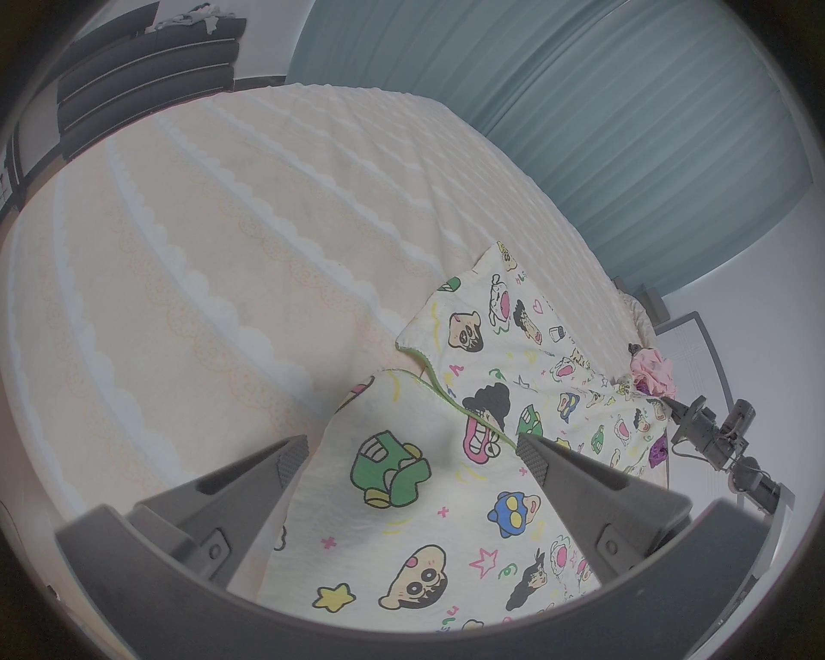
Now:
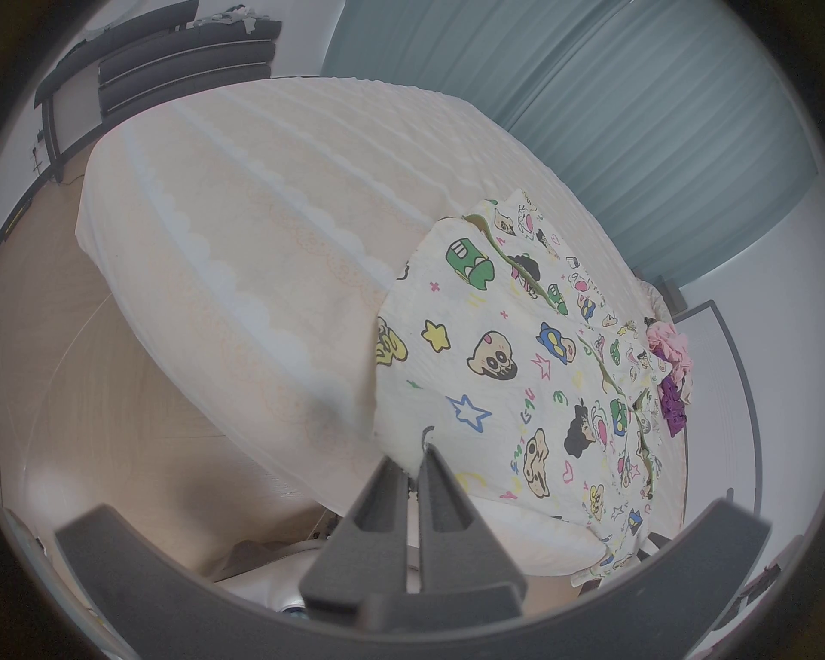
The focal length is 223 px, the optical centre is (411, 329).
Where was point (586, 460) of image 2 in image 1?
[532, 600]
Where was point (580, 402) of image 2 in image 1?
[535, 557]
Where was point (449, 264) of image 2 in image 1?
[356, 487]
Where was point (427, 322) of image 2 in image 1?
[321, 589]
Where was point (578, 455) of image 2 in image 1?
[521, 604]
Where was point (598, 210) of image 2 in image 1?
[580, 219]
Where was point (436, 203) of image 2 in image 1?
[349, 337]
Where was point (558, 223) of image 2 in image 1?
[542, 267]
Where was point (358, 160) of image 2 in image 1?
[223, 274]
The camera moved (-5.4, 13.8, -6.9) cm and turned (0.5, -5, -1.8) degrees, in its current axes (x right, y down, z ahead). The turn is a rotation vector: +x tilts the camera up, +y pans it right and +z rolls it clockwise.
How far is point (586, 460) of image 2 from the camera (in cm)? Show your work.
Match in image 1: (532, 600)
Lens distortion: too large to triangulate
Depth ≈ 16.3 cm
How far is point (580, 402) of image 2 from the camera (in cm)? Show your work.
Match in image 1: (535, 557)
Lens distortion: too large to triangulate
Depth ≈ 18.8 cm
